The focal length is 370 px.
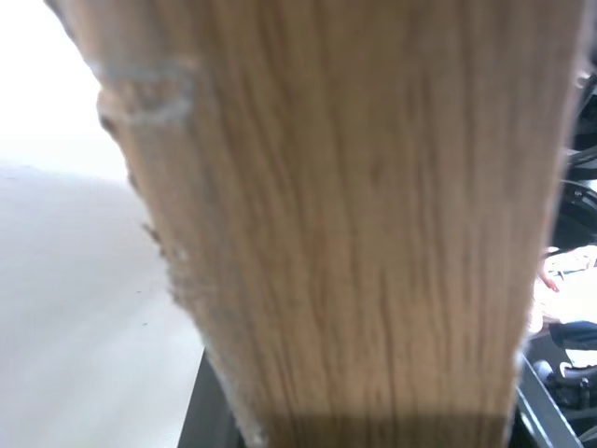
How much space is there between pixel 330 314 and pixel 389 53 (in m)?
0.034

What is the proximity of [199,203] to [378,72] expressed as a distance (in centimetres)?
2.6

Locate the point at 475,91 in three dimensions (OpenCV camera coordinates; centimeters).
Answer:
(1.9, -1.4, 3.9)

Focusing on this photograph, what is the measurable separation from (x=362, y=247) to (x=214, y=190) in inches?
0.77

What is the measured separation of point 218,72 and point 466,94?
0.087 ft

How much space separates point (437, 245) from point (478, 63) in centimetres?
2.1

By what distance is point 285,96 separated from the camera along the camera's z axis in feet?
0.127

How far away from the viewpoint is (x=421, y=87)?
0.126 ft

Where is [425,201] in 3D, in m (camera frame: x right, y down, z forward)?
(0.015, -0.003, 0.043)

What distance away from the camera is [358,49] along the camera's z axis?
0.123 ft

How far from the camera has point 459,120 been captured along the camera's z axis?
0.131ft

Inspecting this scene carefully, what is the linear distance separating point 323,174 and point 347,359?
0.030 metres

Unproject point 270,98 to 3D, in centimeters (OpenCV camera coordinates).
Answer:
(-0.3, -1.3, 3.9)

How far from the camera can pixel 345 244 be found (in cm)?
4.6

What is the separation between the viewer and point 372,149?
4.1cm

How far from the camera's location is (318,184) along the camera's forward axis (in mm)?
43

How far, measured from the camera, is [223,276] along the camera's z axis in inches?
1.98

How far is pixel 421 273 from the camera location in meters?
0.048
